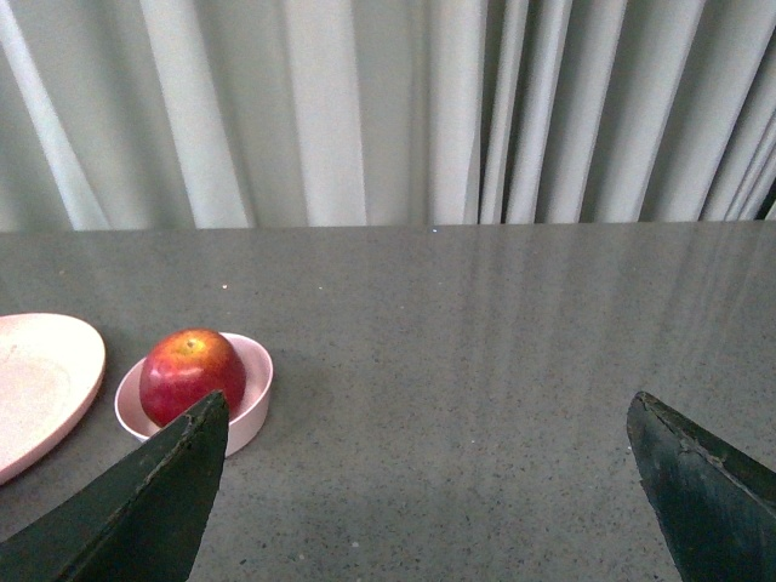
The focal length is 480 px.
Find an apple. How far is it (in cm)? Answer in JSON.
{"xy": [195, 363], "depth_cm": 35.6}
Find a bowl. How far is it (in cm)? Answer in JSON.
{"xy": [249, 417], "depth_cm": 36.9}
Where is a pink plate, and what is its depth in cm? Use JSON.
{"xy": [52, 352], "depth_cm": 47.7}
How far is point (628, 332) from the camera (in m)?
0.511
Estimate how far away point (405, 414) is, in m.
0.414
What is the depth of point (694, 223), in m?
0.755
